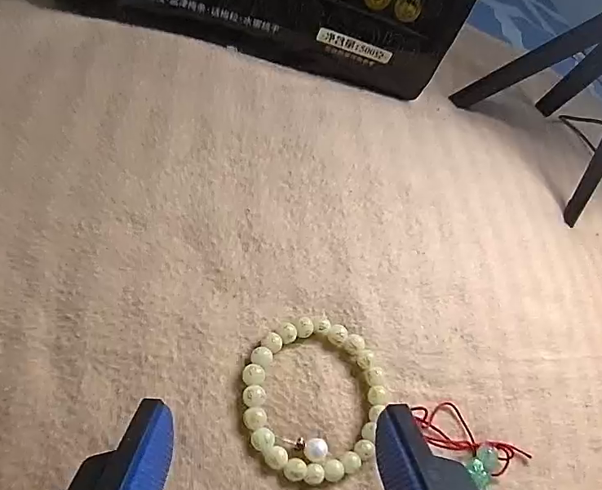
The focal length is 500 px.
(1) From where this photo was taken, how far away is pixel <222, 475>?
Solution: around 149 millimetres
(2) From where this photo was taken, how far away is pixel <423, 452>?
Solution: around 93 millimetres
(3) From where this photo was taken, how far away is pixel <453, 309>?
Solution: around 230 millimetres
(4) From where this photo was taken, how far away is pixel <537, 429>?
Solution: around 214 millimetres
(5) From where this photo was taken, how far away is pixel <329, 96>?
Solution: around 280 millimetres
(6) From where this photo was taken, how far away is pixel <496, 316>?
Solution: around 240 millimetres
